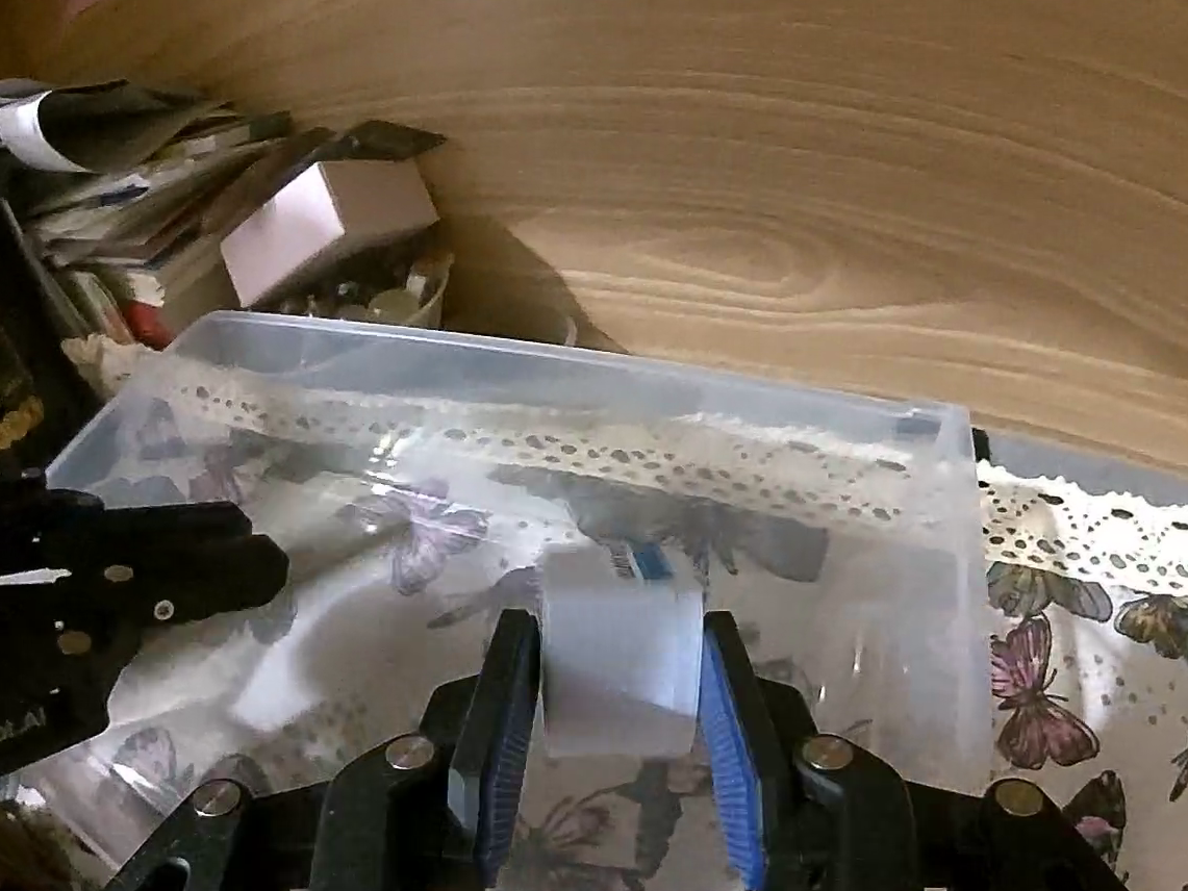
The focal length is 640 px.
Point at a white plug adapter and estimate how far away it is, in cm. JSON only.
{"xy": [617, 662], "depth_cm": 11.1}
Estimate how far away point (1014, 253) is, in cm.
21.0
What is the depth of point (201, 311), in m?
0.24
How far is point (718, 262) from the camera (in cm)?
26.1
